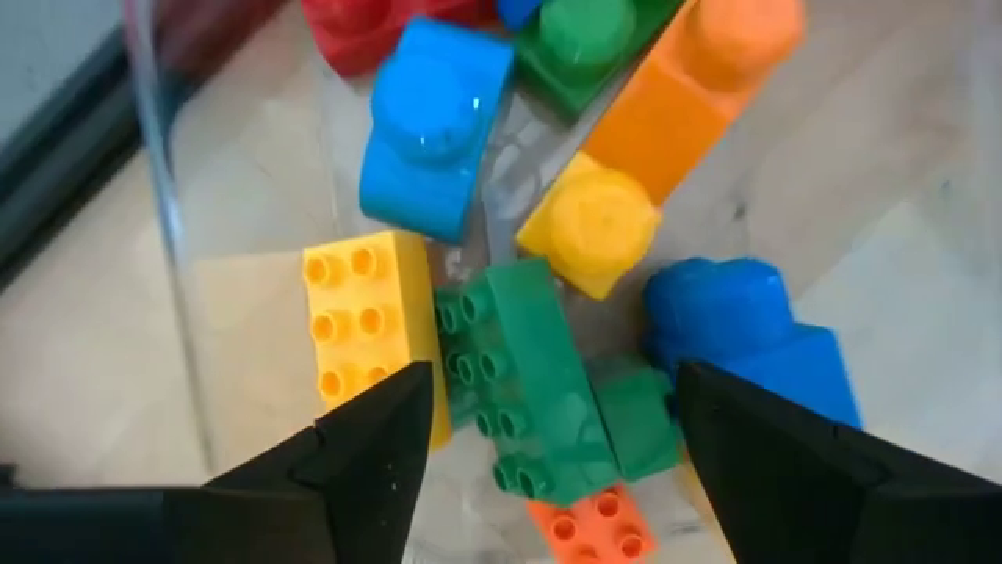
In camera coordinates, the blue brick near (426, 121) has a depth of 0.128 m.
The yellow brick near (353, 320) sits 0.144 m from the camera.
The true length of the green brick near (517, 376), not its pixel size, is 0.070 m.
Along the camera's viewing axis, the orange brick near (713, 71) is 0.134 m out.
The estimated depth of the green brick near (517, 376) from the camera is 0.139 m.
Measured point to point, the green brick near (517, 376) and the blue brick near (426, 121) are 0.071 m apart.
